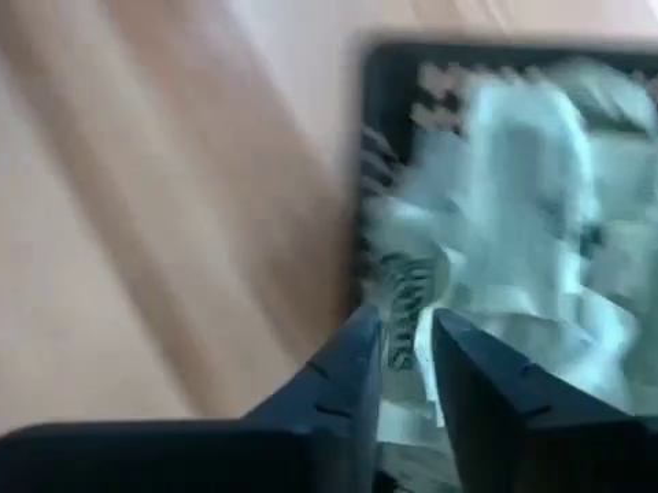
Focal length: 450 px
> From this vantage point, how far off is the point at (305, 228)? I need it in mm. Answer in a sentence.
Along the camera's viewing axis, the point at (305, 228) is 166mm out.
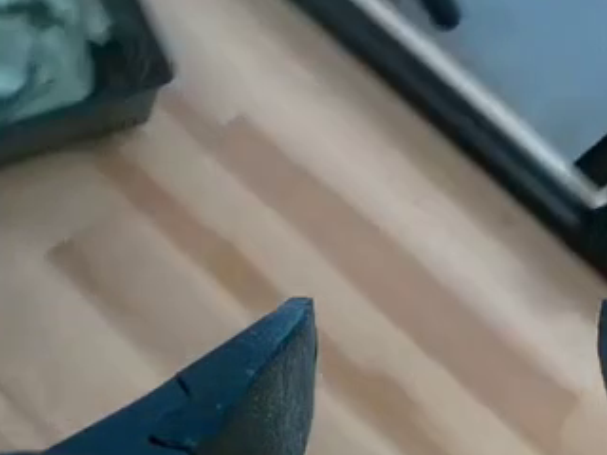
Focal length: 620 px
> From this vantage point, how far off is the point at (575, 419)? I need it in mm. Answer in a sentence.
Along the camera's viewing axis, the point at (575, 419) is 288mm out.
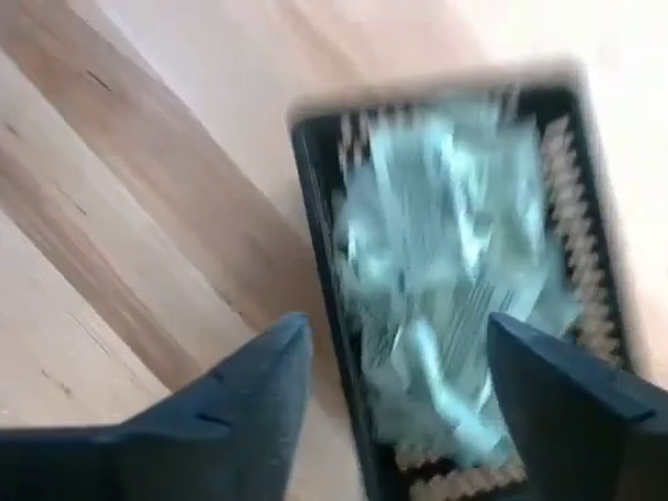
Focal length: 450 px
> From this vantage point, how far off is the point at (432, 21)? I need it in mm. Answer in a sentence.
Along the camera's viewing axis, the point at (432, 21) is 214mm out.
